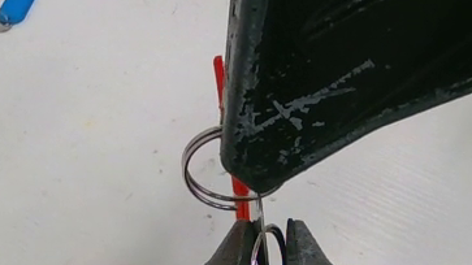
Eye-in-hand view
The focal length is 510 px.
the tiny blue-capped key seen at (12,12) left-right offset from the fingertips: Left 21.5 cm.
the tiny blue-capped key seen at (12,12) forward offset from the gripper tips along the tool axis: 27.4 cm.
